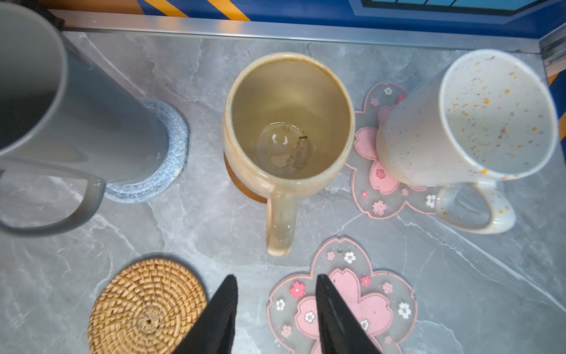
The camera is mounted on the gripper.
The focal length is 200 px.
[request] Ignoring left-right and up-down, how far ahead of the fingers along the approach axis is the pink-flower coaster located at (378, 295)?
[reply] 71 mm.
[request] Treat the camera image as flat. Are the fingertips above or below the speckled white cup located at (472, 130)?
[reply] Below.
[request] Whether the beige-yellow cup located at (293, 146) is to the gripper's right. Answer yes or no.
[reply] Yes.
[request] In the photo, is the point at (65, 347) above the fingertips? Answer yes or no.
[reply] No.
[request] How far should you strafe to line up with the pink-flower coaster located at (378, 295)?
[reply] 105 mm to the right.
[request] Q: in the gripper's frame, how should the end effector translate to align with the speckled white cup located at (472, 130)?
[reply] 188 mm to the right; 36 mm up.
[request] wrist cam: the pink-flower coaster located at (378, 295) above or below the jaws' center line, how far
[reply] 112 mm down.
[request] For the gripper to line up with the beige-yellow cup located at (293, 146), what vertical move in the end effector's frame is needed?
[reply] 16 mm up.
